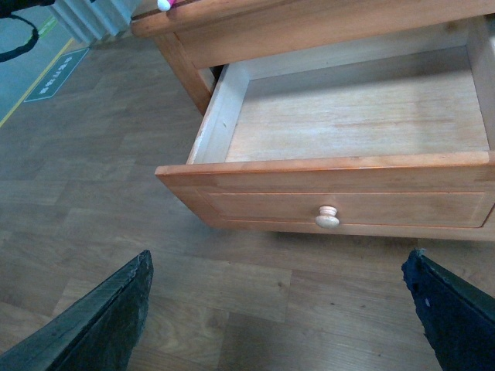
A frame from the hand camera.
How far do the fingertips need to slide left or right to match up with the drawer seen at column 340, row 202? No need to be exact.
86 mm right, roughly.
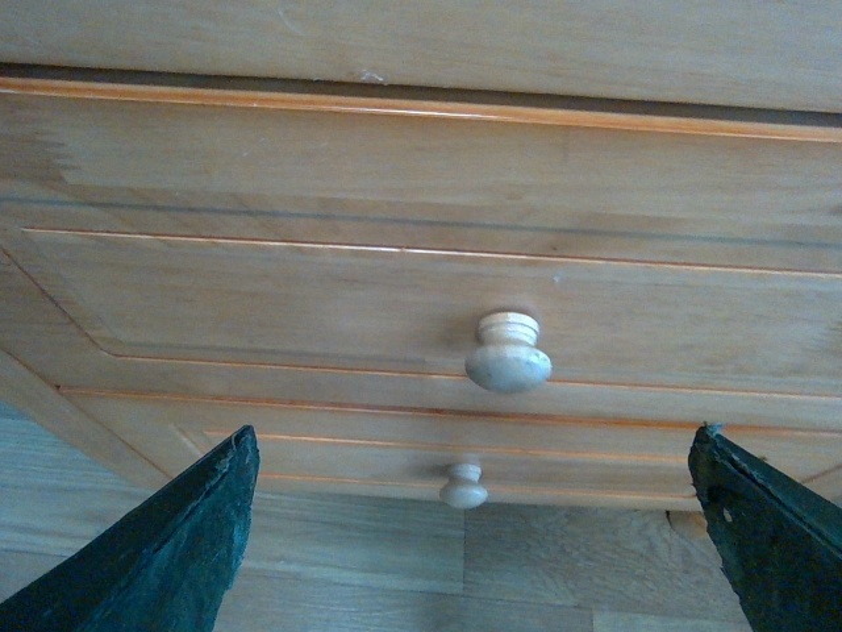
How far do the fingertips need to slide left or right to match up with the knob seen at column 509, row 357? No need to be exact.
16 mm right, roughly.
